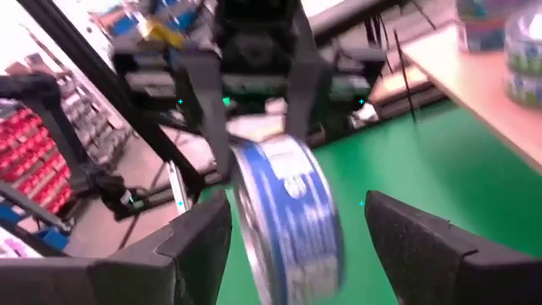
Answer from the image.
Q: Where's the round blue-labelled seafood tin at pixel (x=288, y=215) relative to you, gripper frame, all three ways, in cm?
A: Head 0.5 cm to the left, 0.7 cm down and 0.0 cm forward.
